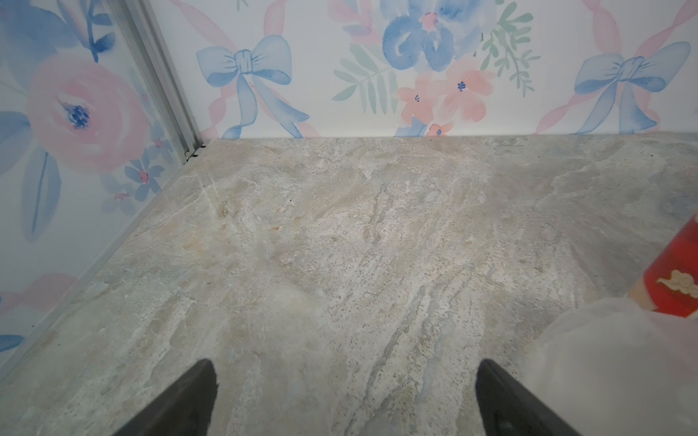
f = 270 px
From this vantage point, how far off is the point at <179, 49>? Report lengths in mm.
The distance between the lens and the point at <179, 49> is 399 mm.

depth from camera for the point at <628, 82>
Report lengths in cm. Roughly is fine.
From the lens, the point at <628, 82> is about 40 cm away.

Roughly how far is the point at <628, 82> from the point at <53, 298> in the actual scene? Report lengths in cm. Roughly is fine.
The Euclidean distance from the point at <628, 82> to the point at <53, 298> measures 78 cm.

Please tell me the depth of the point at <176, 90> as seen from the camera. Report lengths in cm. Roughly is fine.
Seen from the camera, the point at <176, 90> lies at a depth of 43 cm.

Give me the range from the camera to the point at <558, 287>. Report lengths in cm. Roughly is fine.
The camera sees the point at <558, 287> at a depth of 21 cm.

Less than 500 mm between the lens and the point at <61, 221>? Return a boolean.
true

